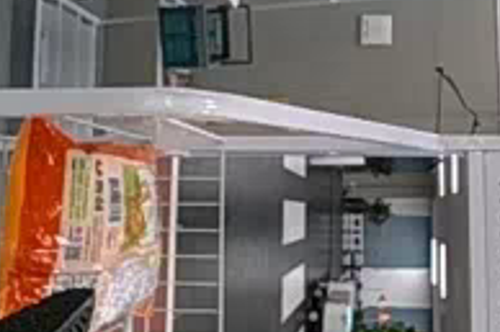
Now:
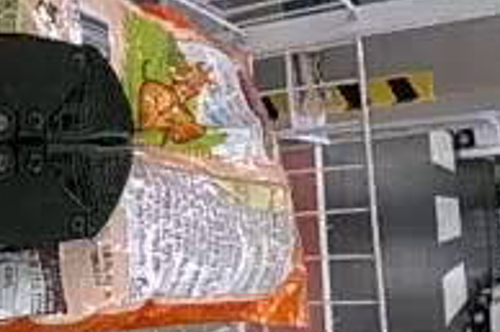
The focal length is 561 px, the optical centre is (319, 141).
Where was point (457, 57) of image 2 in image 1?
[310, 91]
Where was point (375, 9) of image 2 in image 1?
[234, 140]
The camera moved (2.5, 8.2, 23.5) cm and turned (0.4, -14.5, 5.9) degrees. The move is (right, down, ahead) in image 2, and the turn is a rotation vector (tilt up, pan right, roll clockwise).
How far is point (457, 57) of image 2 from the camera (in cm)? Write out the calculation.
Same point in image 1: (310, 91)
Lens distortion: small
Without the rotation = (310, 91) rotated by (-0.4, 14.5, -5.9) degrees = (449, 87)
Parallax in y = 87 - 57 = 30 px
Pixels from centre = 87 - 141 = -54 px
Depth = (focal length * move down - pixels from centre * move ahead) / parallax = (561 * 8.2 - (-54) * 23.5) / 30 = (4600.2 - (-1269)) / 30 = 5869.2 / 30 = 195.6 cm
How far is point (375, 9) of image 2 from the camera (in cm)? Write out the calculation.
Same point in image 1: (234, 140)
Lens distortion: small
Without the rotation = (234, 140) rotated by (-0.4, 14.5, -5.9) degrees = (377, 145)
Parallax in y = 145 - 9 = 136 px
Pixels from centre = 145 - 141 = 4 px
Depth = (focal length * move down - pixels from centre * move ahead) / parallax = (561 * 8.2 - 4 * 23.5) / 136 = (4600.2 - 94) / 136 = 4506.2 / 136 = 33.1 cm
